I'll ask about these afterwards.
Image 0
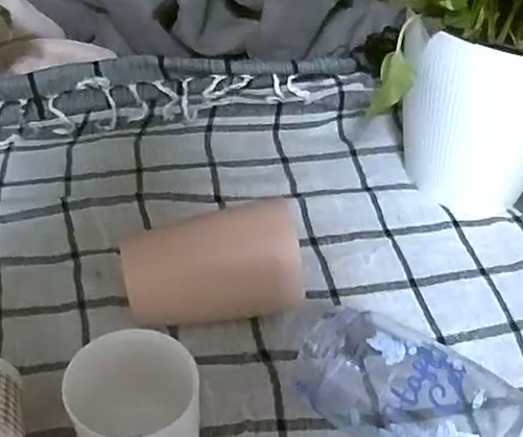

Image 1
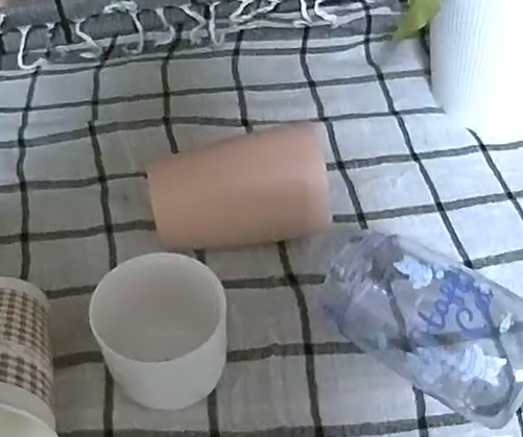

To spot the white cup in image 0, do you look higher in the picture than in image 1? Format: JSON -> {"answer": "no"}
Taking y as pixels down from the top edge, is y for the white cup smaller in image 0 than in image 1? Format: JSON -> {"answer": "no"}
